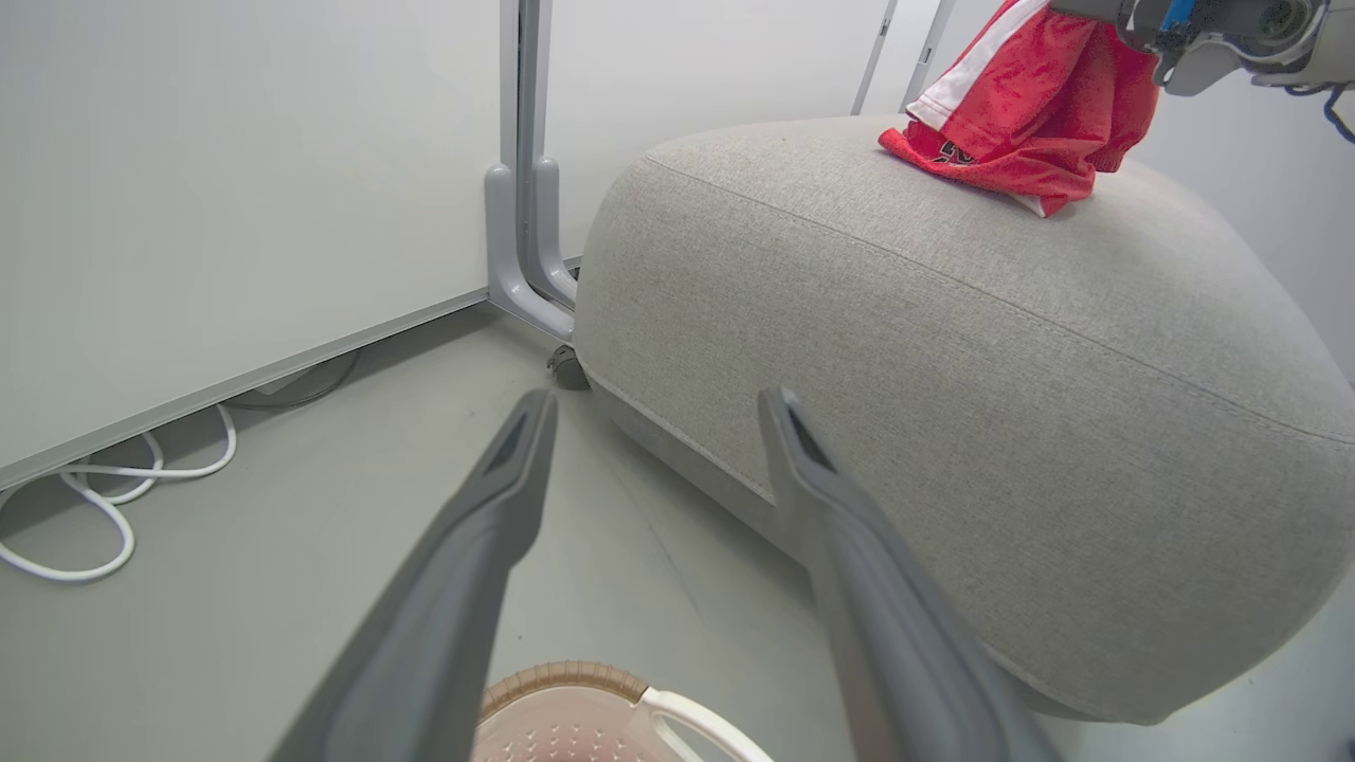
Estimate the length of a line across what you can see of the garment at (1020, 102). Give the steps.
Physical span ≈ 13.1 cm
Edge pixels: (964, 52), (1097, 171)
Span in pixels = √((1097 - 964)² + (171 - 52)²) = 178 px
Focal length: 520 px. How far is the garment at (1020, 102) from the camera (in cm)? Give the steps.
Distance = focal length × physical span / span in pixels = 520 × 13.1 / 178 = 38.3 cm
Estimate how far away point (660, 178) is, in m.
0.420
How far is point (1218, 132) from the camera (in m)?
1.017
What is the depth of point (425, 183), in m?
0.557
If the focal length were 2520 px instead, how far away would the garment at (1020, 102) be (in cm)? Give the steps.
Distance = focal length × physical span / span in pixels = 2520 × 13.1 / 178 = 185.5 cm
